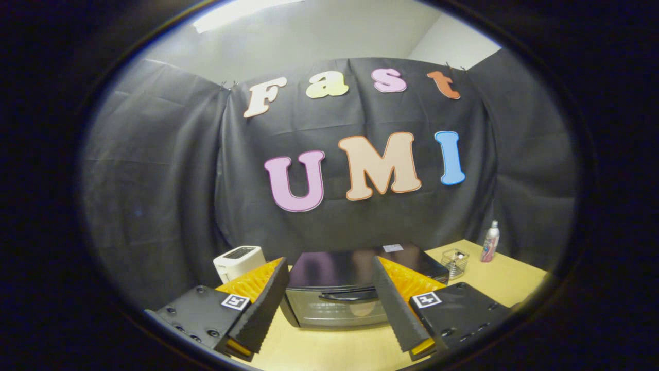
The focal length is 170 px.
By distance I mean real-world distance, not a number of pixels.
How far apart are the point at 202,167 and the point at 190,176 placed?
0.101 m

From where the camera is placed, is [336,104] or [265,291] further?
[336,104]

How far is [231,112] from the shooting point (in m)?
0.787

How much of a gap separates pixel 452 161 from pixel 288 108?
903 mm

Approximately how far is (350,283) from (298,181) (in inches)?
22.98

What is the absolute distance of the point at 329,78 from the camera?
737 mm

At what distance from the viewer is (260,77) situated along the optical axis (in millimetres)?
785

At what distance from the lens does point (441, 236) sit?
712 millimetres

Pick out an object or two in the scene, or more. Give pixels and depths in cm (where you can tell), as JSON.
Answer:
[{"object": "bottle", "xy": [490, 242]}, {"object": "white toaster", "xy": [237, 260], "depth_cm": 44.3}, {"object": "clear container", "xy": [455, 262]}, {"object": "toaster oven", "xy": [337, 293], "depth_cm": 24.6}]

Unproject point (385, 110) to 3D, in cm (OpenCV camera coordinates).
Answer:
(25.8, -46.4, 71.1)

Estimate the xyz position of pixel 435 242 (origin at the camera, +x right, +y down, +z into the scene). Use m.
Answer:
(0.525, 0.298, 0.715)

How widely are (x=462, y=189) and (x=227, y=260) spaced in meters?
1.096

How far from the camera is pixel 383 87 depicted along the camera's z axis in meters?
0.710

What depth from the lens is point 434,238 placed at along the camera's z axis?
715 mm

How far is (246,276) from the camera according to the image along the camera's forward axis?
0.320 ft

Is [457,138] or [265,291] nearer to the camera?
[265,291]

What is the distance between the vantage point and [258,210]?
0.778 meters

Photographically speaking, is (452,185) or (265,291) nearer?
(265,291)
